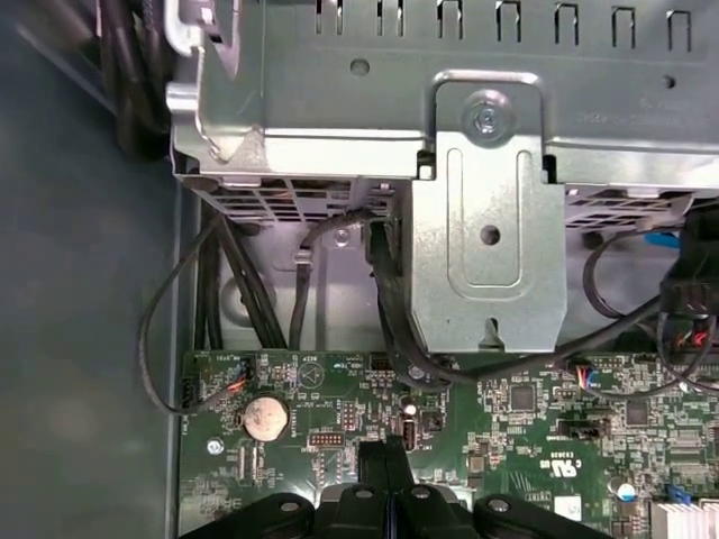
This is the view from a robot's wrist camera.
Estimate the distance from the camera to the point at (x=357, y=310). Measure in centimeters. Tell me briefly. The point at (x=357, y=310) sits about 22.8 cm away.
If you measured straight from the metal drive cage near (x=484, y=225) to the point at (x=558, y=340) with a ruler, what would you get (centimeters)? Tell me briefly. Somewhere around 12.6 cm.
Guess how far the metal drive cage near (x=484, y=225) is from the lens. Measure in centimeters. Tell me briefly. Roughly 13.6 cm.
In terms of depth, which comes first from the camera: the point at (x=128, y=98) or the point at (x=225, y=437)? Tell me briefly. The point at (x=128, y=98) is closer.
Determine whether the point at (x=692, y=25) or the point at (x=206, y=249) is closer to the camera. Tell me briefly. It's the point at (x=692, y=25).
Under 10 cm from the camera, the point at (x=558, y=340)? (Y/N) N
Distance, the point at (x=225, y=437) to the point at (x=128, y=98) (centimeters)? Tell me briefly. About 15.1 cm apart.
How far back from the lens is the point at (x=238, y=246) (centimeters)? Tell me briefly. 21.8 cm from the camera.
